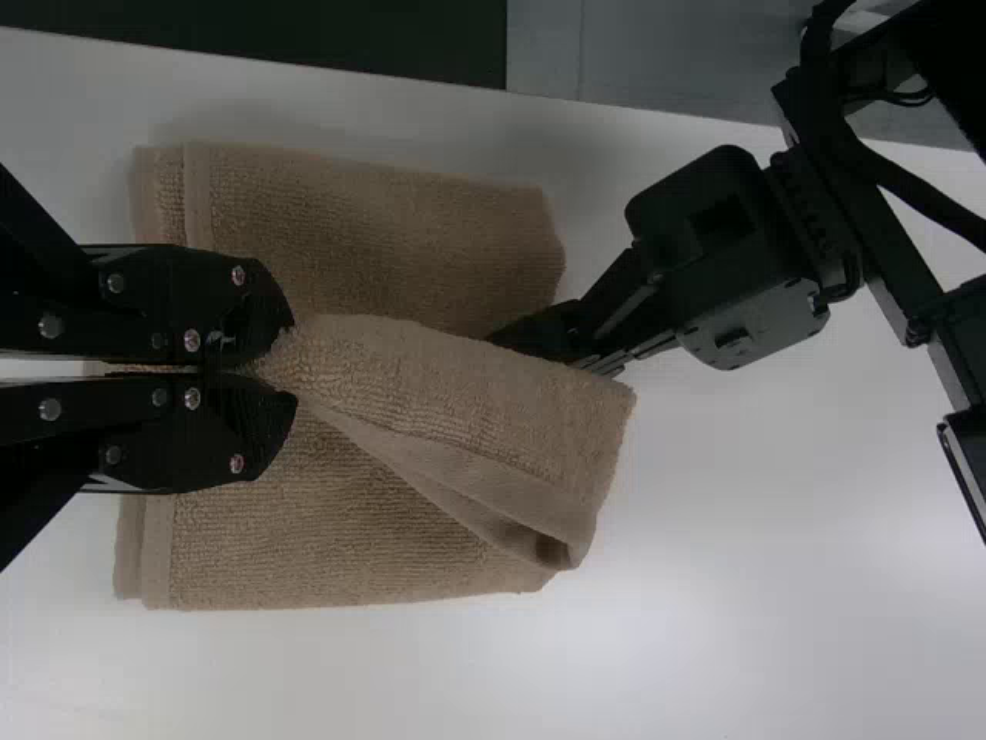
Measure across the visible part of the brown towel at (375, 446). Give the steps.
Real size ≈ 21.3 cm
Endpoints: (369, 603), (388, 167)
Size in pixels = √((388 - 369)² + (603 - 167)²) = 436 px
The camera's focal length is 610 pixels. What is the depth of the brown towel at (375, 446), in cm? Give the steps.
Depth = focal length × real size / size in pixels = 610 × 21.3 / 436 = 29.8 cm
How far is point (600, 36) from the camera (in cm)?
116.2
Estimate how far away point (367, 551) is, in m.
0.295
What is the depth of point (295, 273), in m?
0.274
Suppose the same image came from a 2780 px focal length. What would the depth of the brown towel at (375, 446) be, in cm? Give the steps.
Depth = focal length × real size / size in pixels = 2780 × 21.3 / 436 = 135.8 cm
